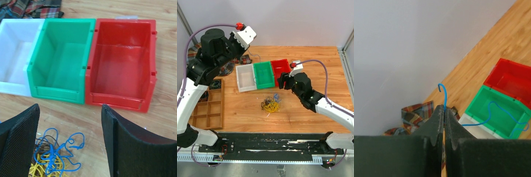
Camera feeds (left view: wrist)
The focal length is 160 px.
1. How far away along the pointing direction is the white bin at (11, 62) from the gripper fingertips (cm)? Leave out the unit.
25.2
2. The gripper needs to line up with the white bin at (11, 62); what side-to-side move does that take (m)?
0.176 left
